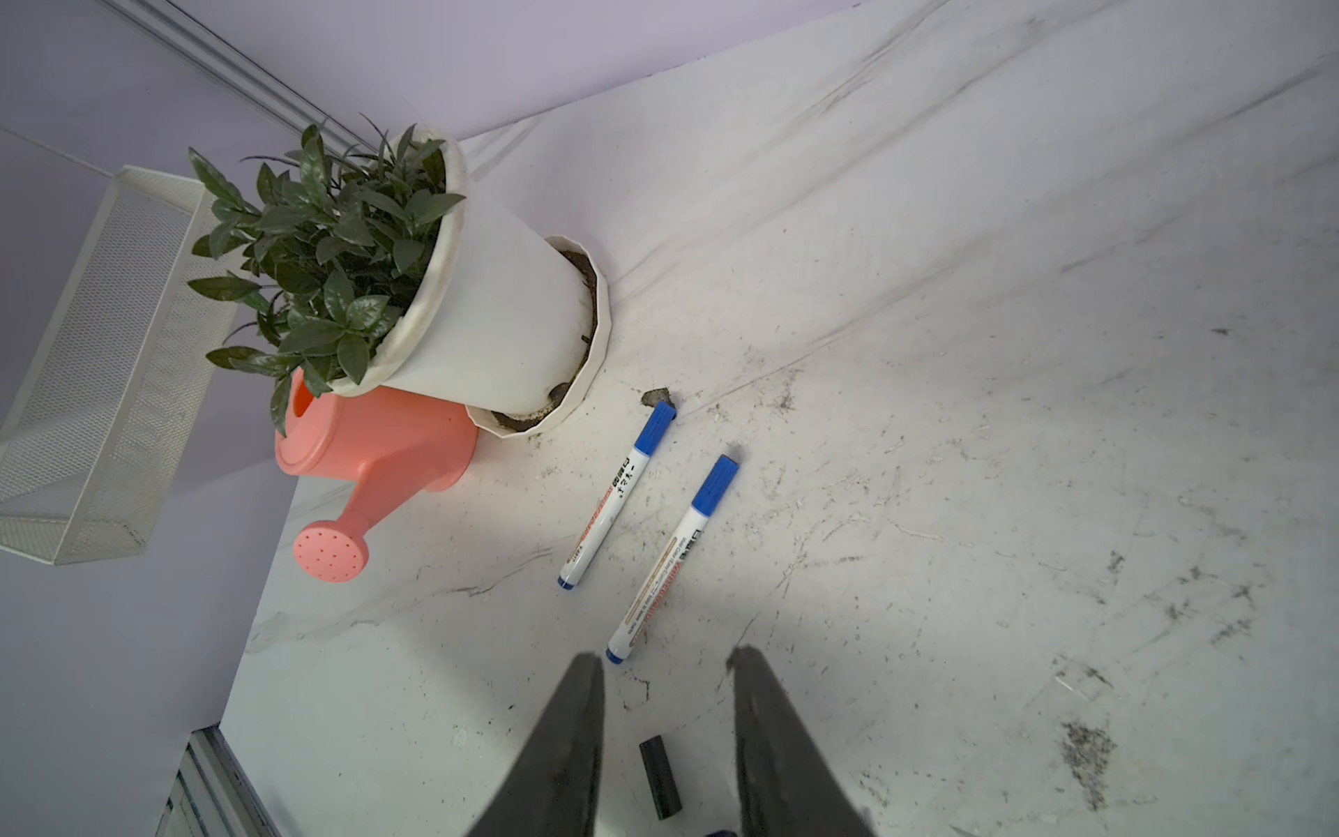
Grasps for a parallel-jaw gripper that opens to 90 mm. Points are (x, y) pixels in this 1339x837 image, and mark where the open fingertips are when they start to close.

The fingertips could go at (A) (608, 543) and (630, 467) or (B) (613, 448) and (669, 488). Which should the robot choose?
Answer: B

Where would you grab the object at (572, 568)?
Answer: [[600, 487], [645, 516]]

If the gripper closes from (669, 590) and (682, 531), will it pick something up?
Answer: No

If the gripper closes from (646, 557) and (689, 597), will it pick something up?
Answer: Yes

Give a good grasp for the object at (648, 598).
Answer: [[657, 543], [695, 580]]

